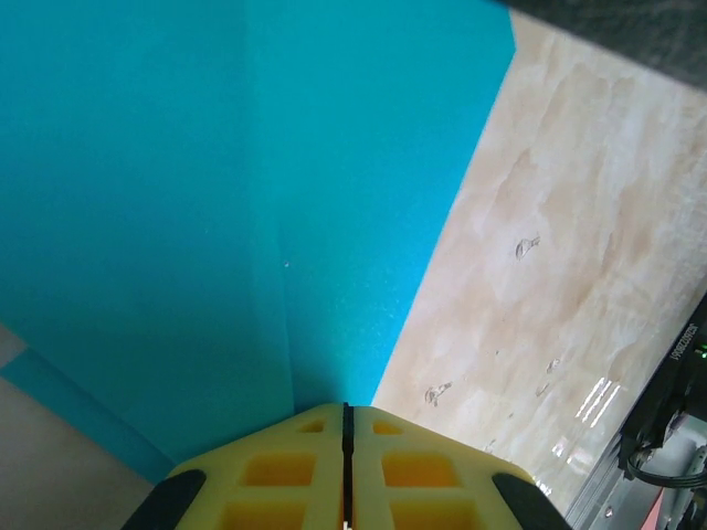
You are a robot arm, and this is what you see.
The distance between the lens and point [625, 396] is 28.5 centimetres.
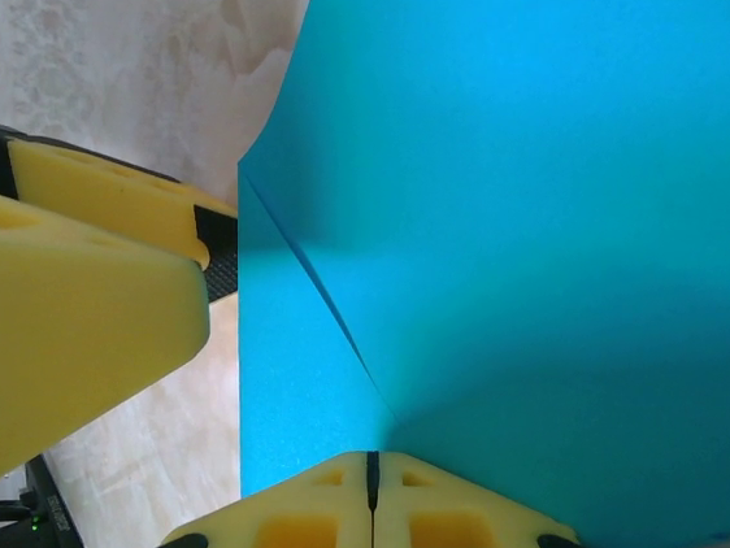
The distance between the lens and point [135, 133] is 18.9 centimetres.
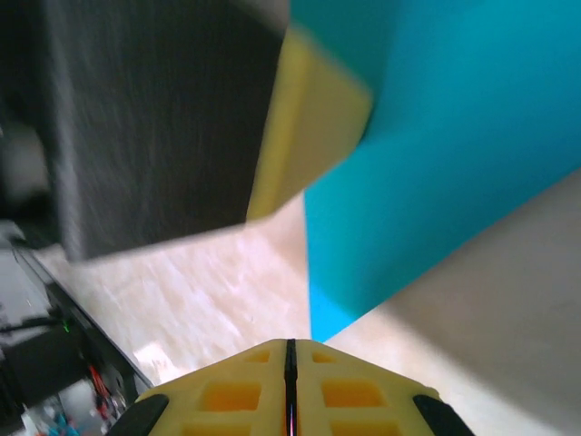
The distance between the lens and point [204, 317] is 18.2 centimetres.
